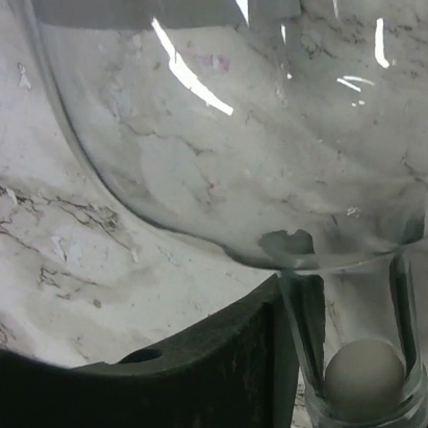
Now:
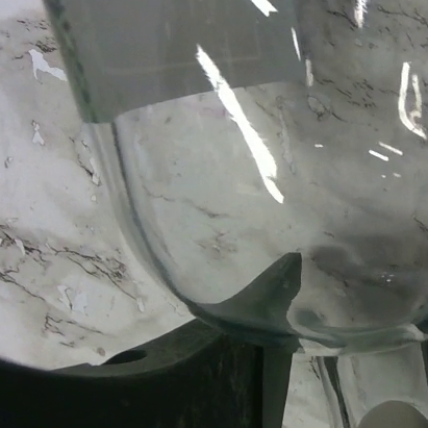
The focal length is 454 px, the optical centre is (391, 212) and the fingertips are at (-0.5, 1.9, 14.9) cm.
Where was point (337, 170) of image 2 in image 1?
[329, 103]
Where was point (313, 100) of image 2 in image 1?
[306, 38]
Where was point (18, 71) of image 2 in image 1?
[1, 10]
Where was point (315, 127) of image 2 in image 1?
[307, 65]
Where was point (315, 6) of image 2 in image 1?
out of view
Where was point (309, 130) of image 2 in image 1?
[302, 68]
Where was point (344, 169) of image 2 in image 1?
[335, 102]
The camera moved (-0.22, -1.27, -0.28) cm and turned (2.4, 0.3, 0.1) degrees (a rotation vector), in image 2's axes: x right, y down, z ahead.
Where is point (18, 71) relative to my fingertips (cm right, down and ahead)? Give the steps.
Match in image 1: (1, 10)
Lens distortion: small
With the camera's turn undone = (1, 10) rotated by (-2.4, -0.3, -0.1) degrees = (3, 32)
Disparity in y = 32 - 71 = -39 px
Pixels from centre = 32 - 212 = -180 px
Depth = (focal length × move down - pixels from centre × move ahead) / disparity = (454 × (-1.27) - (-180) × (-0.28)) / (-39) = (-576.58 - 50.4) / (-39) = -626.98 / (-39) = 16.1 cm
Right of the camera ≈ -13.4 cm
Down from the camera ≈ -5.1 cm
Offset = (right, down, depth) - fingertips = (-13.4, -5.1, 16.1) - (-0.5, 1.9, 14.9) = (-12.9, -7.0, 1.2) cm
If I closed now, would that point be between the fingertips? no
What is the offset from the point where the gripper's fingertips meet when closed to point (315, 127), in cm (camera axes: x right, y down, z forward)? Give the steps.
Match in image 1: (307, 65)
Lens distortion: small
With the camera's turn undone = (307, 65) rotated by (-2.4, -0.3, -0.1) degrees = (305, 86)
Disparity in y = 86 - 127 = -41 px
Pixels from centre = 86 - 212 = -126 px
Depth = (focal length × move down - pixels from centre × move ahead) / disparity = (454 × (-1.27) - (-126) × (-0.28)) / (-41) = (-576.58 - 35.28) / (-41) = -611.86 / (-41) = 14.9 cm
Right of the camera = (x - centre x) × depth / focal length = (315 - 391) × 14.9 / 454 = -2.5 cm
Down from the camera = (y - centre y) × depth / focal length = (127 - 212) × 14.9 / 454 = -2.8 cm
Offset = (right, down, depth) - fingertips = (-2.5, -2.8, 14.9) - (-0.5, 1.9, 14.9) = (-2.0, -4.7, 0.0) cm
If I closed now, would that point be between the fingertips? no
